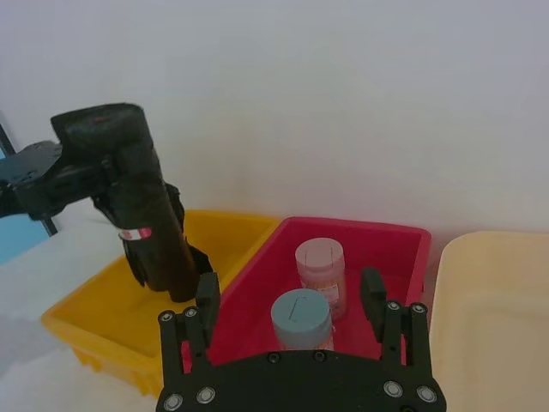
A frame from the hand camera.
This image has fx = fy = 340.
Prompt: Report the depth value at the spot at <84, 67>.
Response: From the viewpoint of this photo, the spot at <84, 67> is 49.9cm away.

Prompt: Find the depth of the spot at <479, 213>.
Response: Measured from the camera, the spot at <479, 213> is 34.1cm away.

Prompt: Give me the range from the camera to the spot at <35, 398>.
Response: Looking through the camera, the spot at <35, 398> is about 34.5cm away.

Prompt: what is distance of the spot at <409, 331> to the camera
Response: The spot at <409, 331> has a depth from the camera of 13.9cm.

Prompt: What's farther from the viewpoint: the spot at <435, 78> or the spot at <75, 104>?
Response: Comparing the spot at <75, 104> and the spot at <435, 78>, the more distant object is the spot at <75, 104>.

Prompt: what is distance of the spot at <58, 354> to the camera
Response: The z-distance from the camera to the spot at <58, 354> is 38.7cm.

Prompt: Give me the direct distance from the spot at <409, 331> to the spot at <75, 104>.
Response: Taking depth into account, the spot at <409, 331> and the spot at <75, 104> are 60.5cm apart.

